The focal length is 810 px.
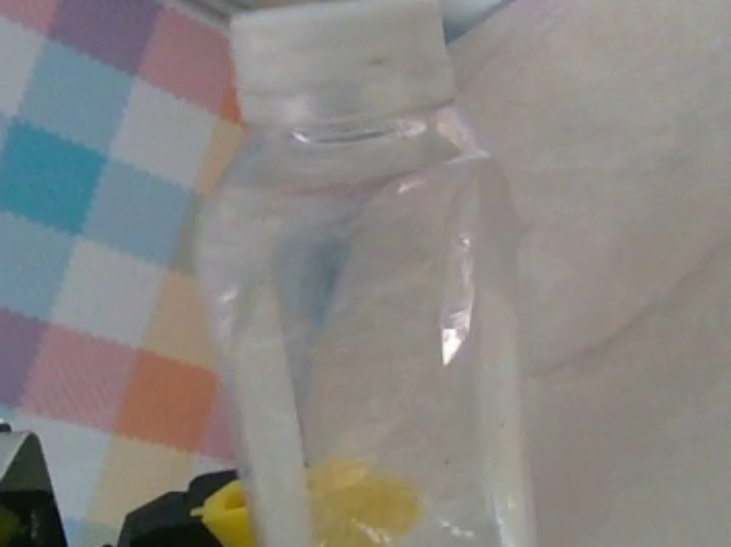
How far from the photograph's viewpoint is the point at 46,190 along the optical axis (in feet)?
2.66

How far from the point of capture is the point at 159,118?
2.847ft

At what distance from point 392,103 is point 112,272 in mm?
729

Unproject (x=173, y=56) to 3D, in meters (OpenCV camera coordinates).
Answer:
(-0.196, -0.224, 0.881)

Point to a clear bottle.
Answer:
(379, 369)

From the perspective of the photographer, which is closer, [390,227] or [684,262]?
[390,227]

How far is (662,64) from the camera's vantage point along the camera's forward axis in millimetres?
517

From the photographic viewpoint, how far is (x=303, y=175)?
0.15 m

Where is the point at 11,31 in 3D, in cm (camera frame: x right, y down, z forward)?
(-33.1, -22.6, 81.3)

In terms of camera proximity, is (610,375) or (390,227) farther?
(610,375)

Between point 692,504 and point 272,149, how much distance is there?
316 mm

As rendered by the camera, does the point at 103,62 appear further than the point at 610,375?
Yes

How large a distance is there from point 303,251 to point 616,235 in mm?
390

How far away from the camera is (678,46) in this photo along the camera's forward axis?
20.04 inches

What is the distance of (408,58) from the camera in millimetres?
148

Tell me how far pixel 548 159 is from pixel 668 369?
22.3cm

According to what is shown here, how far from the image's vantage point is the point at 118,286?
0.83 metres

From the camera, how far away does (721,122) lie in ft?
1.48
